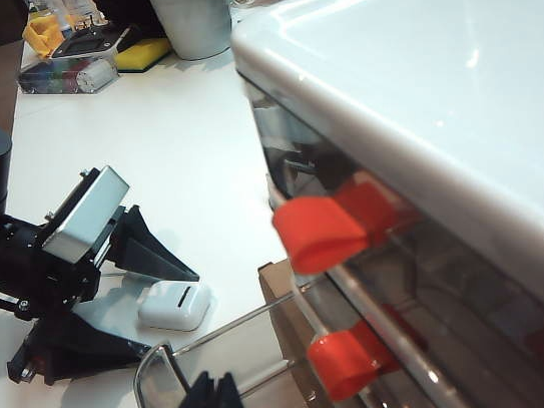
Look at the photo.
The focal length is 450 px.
The camera depth at point column 428, row 380 is 92 mm.
Of the plant pot located at column 192, row 16 and point column 418, row 132, the camera is farther from the plant pot located at column 192, row 16.
The range from the camera to point column 87, row 129 is 745 mm.
Relative to the camera, point column 27, row 289 sits at a depth of 320 mm.
The nearer to the camera, of point column 5, row 308 and point column 16, row 123, is point column 5, row 308.
The depth of point column 215, row 213 is 492 mm.
Between point column 428, row 380 and the plant pot located at column 192, row 16, the distance is 871 mm.
distance from point column 418, row 132 to point column 5, row 308 is roughly 353 mm
